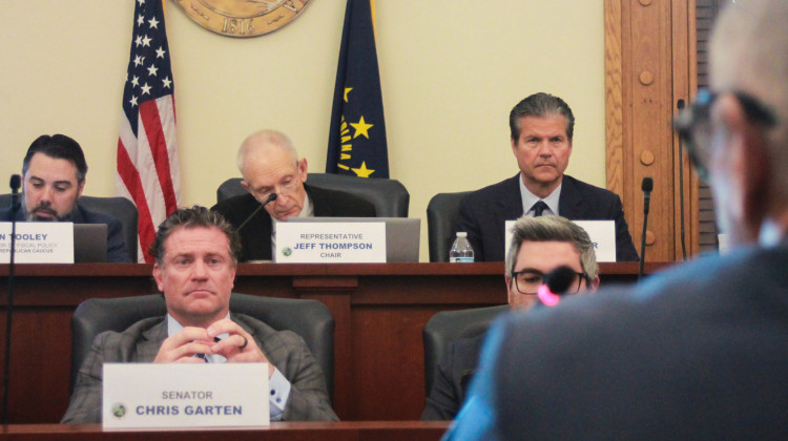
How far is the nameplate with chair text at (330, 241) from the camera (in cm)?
372.7
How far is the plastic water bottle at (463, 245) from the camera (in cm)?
418.4
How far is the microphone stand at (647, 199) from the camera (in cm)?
313.1
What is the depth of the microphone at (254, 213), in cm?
420.7
